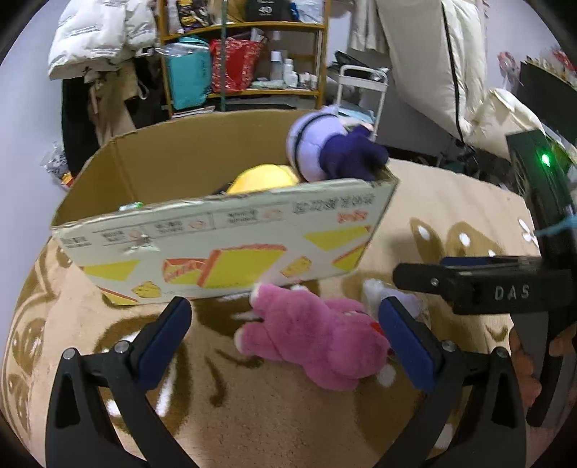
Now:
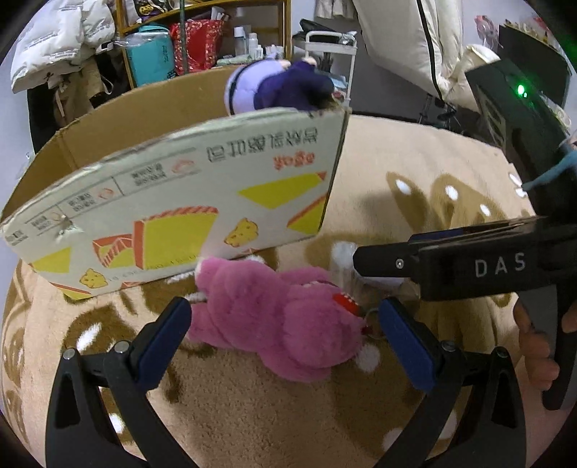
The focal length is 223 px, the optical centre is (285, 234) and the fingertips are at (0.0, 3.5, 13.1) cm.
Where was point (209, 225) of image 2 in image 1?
[274, 259]
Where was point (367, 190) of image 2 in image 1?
[393, 234]
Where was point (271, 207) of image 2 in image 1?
[325, 249]
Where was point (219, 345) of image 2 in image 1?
[271, 358]
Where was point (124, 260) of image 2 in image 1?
[188, 279]
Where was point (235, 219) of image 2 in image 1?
[295, 256]
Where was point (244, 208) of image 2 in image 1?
[305, 248]
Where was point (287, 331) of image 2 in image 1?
[333, 348]
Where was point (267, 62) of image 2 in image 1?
[330, 118]
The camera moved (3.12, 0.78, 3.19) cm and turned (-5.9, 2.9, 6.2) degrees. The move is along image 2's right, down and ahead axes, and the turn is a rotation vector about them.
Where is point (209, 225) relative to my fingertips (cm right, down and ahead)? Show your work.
Same point in image 1: (274, 259)
Lens distortion: small
Corrected for the turn = (274, 259) rotated by (5.9, -2.9, -6.2) degrees = (264, 238)
Disparity in x = 264 - 209 = 55 px
Pixels from centre = 264 - 285 = -21 px
Depth = (focal length × move right - pixels from centre × move ahead) / disparity = (223 × 3.12 - (-21) × 3.19) / 55 = (695.76 - (-66.99)) / 55 = 762.75 / 55 = 13.9 cm
Right of the camera ≈ -4.9 cm
Down from the camera ≈ -0.6 cm
From the fingertips = (right, down, depth) - fingertips = (-4.9, -0.6, 13.9) - (0.0, 3.5, 13.1) = (-4.9, -4.1, 0.8) cm
Would closing now pinch that exact spot? no
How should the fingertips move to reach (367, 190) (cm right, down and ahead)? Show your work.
Same point in image 1: (393, 234)
Lens distortion: too large to triangulate
Estimated depth ≈ 22.5 cm
Right of the camera ≈ 8.8 cm
Down from the camera ≈ -4.8 cm
From the fingertips = (right, down, depth) - fingertips = (8.8, -4.8, 22.5) - (0.0, 3.5, 13.1) = (8.8, -8.3, 9.4) cm
Would closing now pinch that exact spot? no
